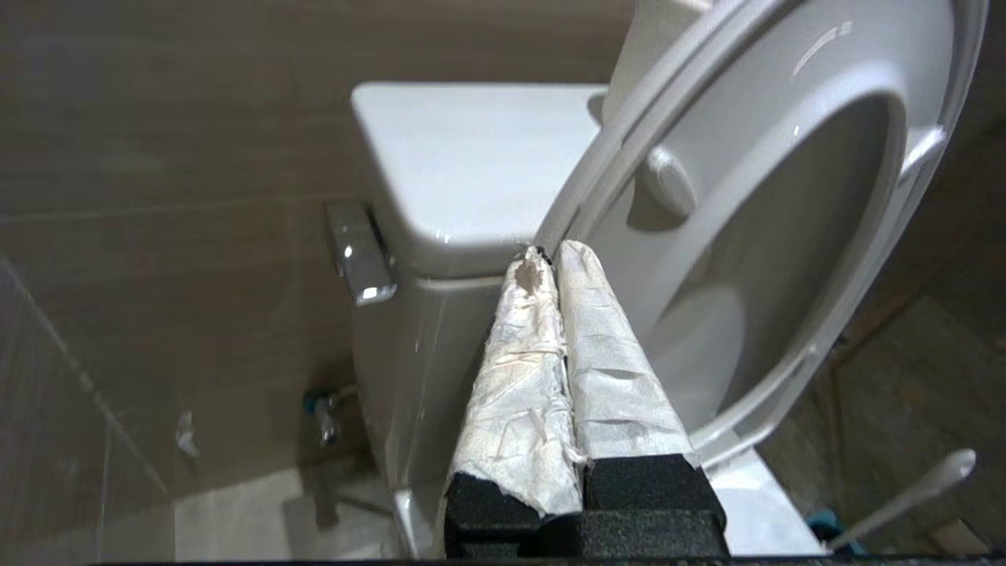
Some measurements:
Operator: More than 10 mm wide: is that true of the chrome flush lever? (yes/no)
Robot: yes
